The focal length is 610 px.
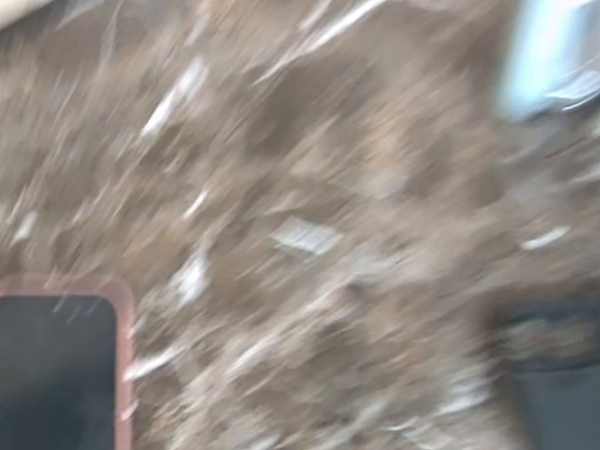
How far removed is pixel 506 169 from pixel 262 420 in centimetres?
16.4

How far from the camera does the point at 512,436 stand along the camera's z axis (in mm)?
305

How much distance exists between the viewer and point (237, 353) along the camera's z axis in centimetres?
29.8

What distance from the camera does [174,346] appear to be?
294 mm

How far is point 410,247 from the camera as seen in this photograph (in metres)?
0.33

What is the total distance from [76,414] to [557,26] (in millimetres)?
283

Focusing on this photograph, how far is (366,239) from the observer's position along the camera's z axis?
325 mm

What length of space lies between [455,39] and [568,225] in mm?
103

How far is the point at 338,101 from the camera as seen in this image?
1.145 feet

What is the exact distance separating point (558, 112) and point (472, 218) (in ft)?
0.23

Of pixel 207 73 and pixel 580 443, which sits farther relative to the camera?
pixel 207 73

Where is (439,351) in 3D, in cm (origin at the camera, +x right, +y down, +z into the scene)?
(5.5, 5.2, 31.2)

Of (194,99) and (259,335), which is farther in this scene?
(194,99)

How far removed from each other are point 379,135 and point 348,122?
0.02m

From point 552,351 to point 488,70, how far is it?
13.3cm

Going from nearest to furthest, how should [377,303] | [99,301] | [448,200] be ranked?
[99,301] → [377,303] → [448,200]

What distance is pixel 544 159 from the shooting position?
0.35 metres

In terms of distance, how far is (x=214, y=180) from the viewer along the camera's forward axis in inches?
12.79

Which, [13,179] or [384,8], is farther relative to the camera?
[384,8]

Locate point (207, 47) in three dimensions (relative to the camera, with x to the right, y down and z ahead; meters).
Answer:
(-0.052, -0.095, 0.351)

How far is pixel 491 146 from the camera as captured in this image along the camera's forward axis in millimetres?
349

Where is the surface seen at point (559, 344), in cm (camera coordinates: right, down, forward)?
(10.0, 4.6, 31.7)

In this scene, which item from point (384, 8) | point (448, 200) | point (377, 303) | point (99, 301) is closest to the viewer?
point (99, 301)
